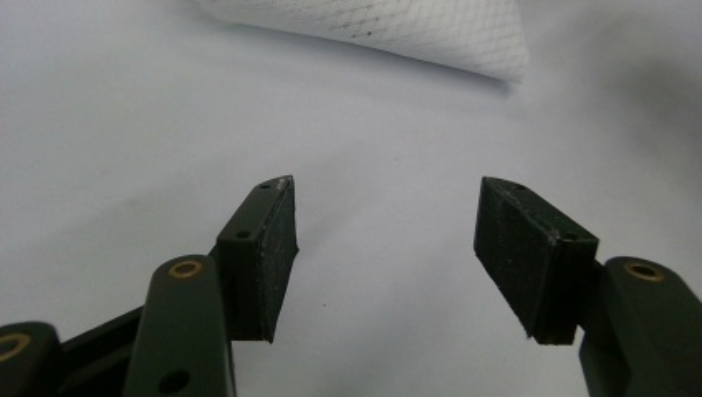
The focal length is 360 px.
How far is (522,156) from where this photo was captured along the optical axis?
0.656 feet

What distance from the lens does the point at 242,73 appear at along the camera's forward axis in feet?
0.534

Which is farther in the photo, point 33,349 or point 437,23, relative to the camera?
point 437,23

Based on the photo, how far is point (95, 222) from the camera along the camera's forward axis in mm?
125

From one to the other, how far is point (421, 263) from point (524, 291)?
0.255ft

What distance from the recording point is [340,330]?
5.37 inches

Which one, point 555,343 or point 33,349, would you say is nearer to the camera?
point 33,349

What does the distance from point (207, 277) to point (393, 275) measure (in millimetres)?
98

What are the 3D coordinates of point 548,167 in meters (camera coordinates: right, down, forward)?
(0.112, -0.018, 0.204)

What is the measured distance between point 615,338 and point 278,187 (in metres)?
0.077

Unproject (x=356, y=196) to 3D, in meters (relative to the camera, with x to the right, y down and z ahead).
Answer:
(0.002, -0.001, 0.159)

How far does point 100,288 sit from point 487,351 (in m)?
0.150

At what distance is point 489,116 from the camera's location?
203mm

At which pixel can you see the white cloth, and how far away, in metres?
(389, 27), 0.179 metres

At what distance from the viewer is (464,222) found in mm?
172

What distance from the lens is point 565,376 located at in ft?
0.530

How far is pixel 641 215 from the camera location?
21.5 cm

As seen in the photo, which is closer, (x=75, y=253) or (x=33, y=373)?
(x=33, y=373)
